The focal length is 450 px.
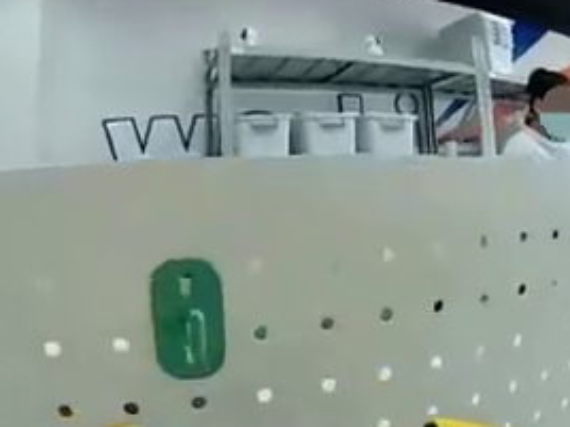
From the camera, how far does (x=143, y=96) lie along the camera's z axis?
2460 mm

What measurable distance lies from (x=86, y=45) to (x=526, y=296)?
8.957 ft

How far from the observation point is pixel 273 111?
2649 mm

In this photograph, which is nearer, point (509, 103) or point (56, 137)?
point (56, 137)

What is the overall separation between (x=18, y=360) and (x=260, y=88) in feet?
8.544

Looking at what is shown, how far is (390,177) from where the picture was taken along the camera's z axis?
0.571ft

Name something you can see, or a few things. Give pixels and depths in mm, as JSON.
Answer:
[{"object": "white perforated mounting plate", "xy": [439, 338], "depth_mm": 184}]

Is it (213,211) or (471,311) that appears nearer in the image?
(213,211)

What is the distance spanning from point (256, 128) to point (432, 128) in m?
1.463

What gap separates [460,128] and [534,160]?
272.6cm

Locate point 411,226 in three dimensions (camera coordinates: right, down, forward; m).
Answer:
(0.051, 0.005, 0.178)

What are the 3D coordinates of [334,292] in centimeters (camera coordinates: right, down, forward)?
(1.9, 3.0, 16.9)

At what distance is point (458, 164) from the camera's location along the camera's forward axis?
0.600 feet

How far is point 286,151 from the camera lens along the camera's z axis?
2120mm

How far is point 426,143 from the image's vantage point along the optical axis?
9.733ft

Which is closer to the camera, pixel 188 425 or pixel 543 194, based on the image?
pixel 188 425

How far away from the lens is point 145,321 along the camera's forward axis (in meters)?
0.151

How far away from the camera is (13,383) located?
13.7 centimetres
